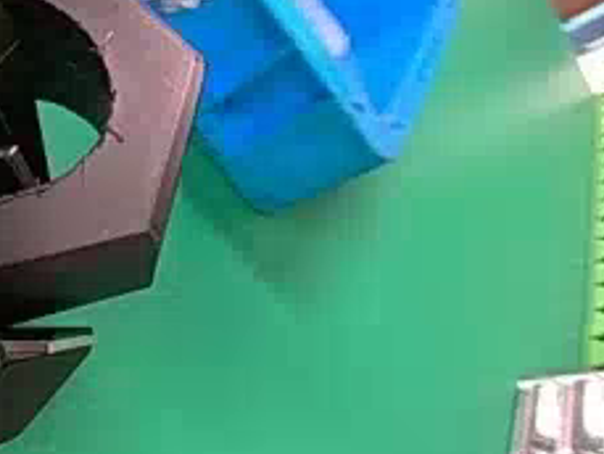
* **farther one between the spot at (528, 241) and the spot at (325, 238):** the spot at (528, 241)
* **measured depth of the spot at (473, 194):** 24.5 inches
* **the spot at (101, 368) ↔ the spot at (473, 194) distance:** 18.4 inches
